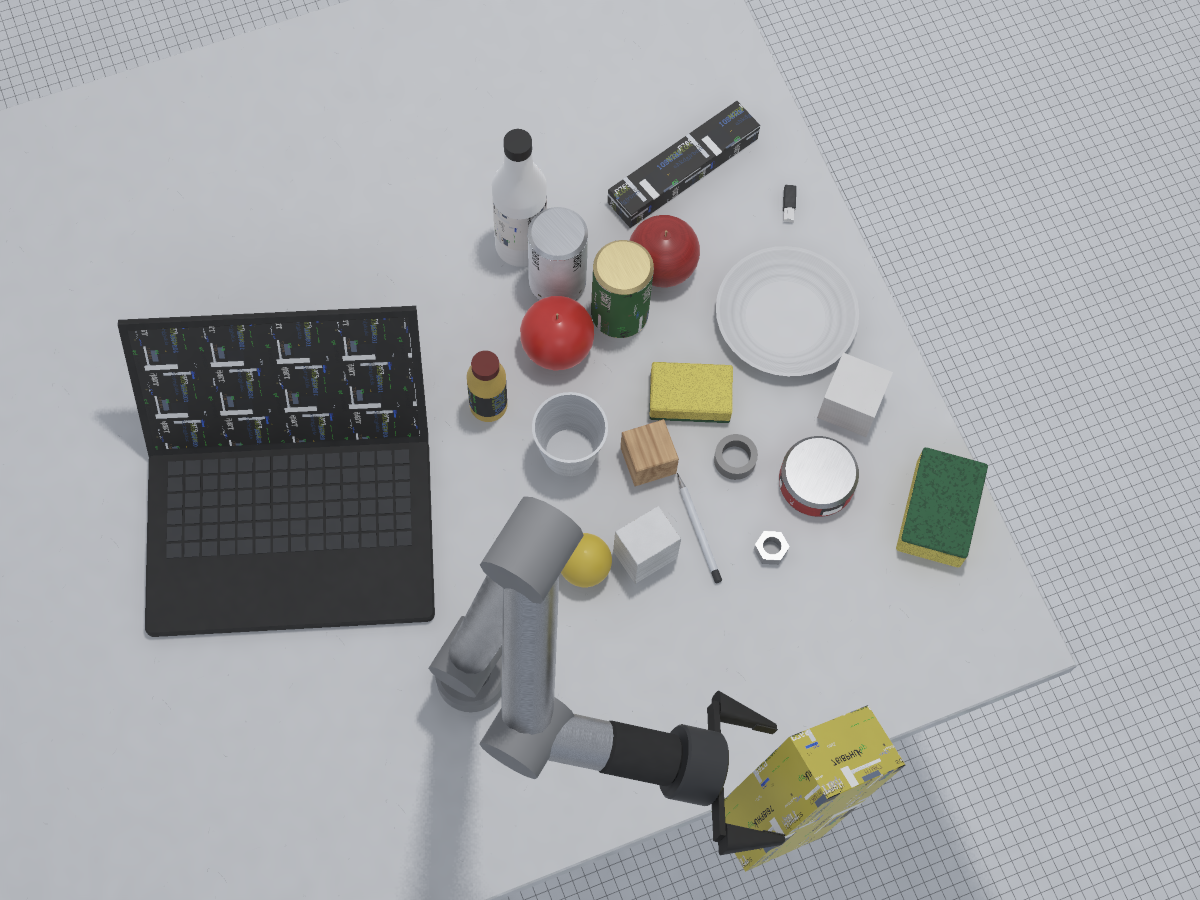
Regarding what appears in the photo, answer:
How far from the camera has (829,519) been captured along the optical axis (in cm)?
206.1

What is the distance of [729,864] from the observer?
2644 mm

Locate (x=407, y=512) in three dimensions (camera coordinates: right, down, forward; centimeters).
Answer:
(-20.9, 6.8, 203.9)

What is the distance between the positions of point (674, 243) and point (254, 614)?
24.22 inches

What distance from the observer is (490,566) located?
1428 millimetres

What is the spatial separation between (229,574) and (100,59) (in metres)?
1.400

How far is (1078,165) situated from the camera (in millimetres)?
3065

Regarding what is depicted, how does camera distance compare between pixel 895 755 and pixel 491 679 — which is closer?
pixel 895 755

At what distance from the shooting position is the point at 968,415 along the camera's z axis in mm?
2900

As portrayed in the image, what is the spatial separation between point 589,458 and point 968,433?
3.475 ft

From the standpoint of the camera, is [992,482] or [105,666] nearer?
[105,666]

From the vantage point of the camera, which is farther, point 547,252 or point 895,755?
point 547,252

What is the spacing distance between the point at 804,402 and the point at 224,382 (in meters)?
0.641

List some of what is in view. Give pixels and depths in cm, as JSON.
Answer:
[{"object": "pen", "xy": [699, 531], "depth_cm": 204.3}, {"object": "sponge", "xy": [942, 507], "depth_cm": 202.7}]

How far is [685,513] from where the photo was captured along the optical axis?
2059 mm

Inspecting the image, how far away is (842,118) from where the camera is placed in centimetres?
308.6

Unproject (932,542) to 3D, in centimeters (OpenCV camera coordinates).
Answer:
(35.7, 9.9, 201.2)

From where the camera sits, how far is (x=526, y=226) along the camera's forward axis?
2.073 metres
